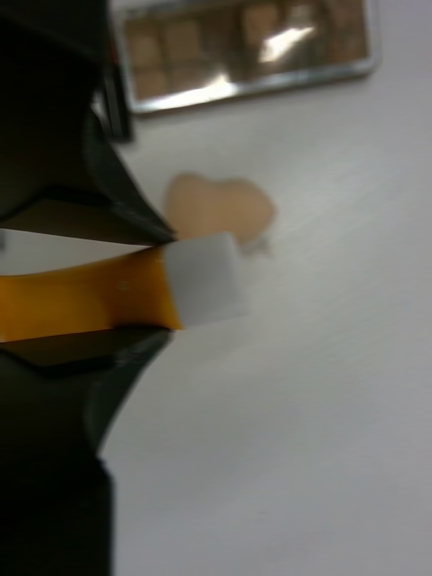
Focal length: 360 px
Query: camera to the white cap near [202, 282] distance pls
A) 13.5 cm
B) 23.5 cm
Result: A
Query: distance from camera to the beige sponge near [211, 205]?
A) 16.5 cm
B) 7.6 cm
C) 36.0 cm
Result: A
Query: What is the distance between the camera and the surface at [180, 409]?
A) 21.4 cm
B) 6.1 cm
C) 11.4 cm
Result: A
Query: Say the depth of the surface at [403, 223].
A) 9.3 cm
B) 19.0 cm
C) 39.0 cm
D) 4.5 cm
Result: B
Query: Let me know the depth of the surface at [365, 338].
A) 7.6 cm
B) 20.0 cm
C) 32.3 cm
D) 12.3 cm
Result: B
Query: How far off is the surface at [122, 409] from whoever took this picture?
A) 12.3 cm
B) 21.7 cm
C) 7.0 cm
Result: B
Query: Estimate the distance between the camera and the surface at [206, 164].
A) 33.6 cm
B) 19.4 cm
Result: B
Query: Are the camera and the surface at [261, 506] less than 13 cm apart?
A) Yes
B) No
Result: B
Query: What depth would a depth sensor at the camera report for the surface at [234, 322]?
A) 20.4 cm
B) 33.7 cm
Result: A
